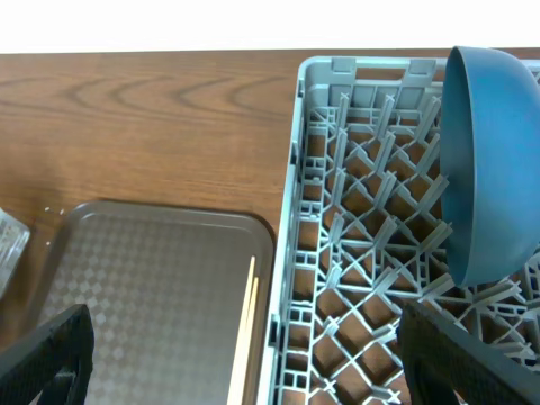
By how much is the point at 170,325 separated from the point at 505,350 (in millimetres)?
360

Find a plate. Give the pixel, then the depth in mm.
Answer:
[494,159], 230 mm

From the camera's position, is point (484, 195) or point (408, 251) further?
point (408, 251)

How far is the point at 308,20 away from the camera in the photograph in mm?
566

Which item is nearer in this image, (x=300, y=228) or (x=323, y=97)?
(x=300, y=228)

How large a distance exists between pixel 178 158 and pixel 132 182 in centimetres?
7.6

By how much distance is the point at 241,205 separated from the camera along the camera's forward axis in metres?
0.496

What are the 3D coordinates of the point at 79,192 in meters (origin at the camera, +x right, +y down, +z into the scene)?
(-0.283, -0.014, 0.523)

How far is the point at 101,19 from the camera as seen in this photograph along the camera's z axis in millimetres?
592

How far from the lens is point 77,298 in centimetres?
45.2

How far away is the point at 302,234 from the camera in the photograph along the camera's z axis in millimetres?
461

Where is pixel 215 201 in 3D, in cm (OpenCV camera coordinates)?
(-7.6, -0.1, 50.0)

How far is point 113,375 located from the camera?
411 mm

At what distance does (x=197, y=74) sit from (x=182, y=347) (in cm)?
42.8

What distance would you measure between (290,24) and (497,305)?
47.6 cm

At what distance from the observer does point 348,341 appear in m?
0.408

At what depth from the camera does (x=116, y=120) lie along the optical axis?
22.78 inches

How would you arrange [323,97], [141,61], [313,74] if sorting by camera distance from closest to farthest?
[313,74], [323,97], [141,61]
